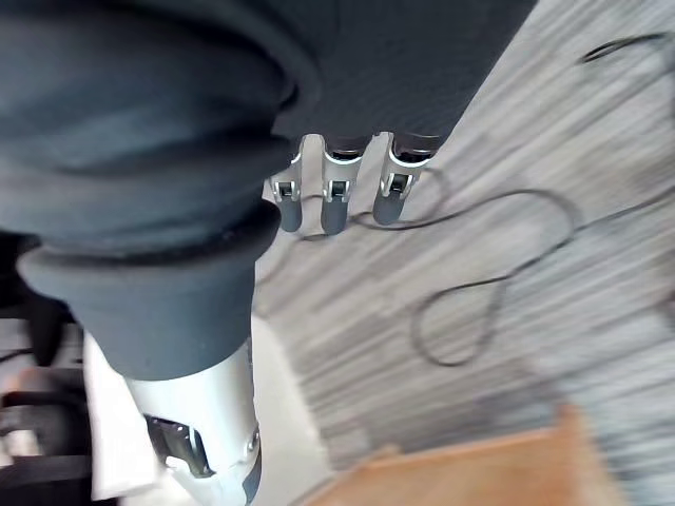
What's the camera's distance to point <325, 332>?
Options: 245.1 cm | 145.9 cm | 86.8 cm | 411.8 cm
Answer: 86.8 cm
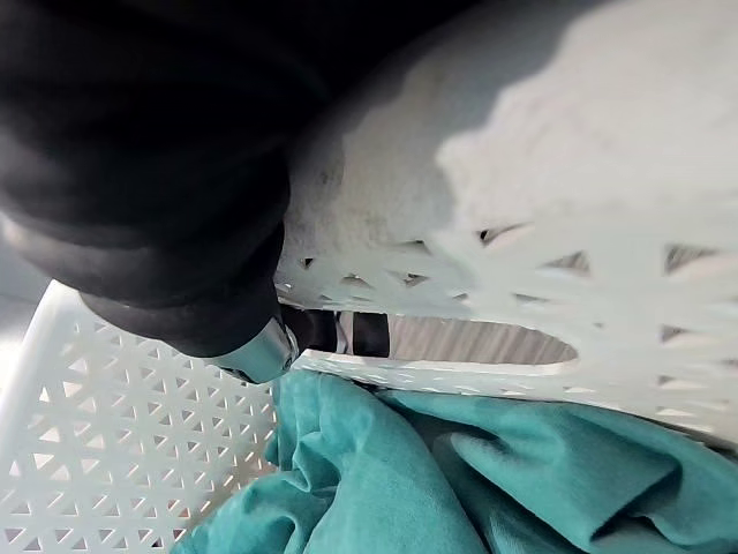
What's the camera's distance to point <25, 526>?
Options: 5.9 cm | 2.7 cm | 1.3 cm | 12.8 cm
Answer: 12.8 cm
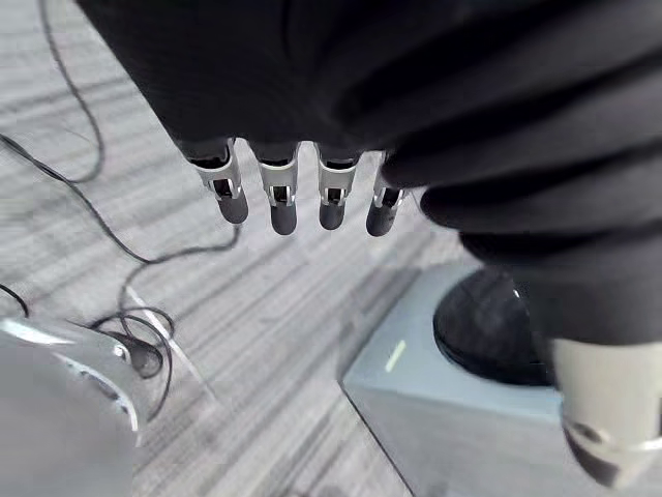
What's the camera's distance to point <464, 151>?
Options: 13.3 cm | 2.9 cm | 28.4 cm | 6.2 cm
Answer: 6.2 cm
